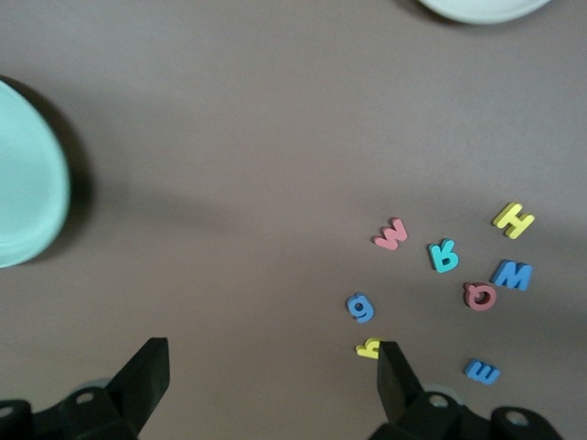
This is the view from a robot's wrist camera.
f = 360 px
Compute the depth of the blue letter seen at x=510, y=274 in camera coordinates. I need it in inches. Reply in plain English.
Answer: 15.9 inches or so.
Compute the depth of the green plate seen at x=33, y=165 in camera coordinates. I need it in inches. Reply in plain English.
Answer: 13.9 inches or so.
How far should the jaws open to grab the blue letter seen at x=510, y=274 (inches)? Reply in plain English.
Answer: Looks like 1.6 inches.
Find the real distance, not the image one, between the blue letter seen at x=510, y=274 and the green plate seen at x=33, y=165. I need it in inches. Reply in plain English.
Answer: Straight line: 20.7 inches.
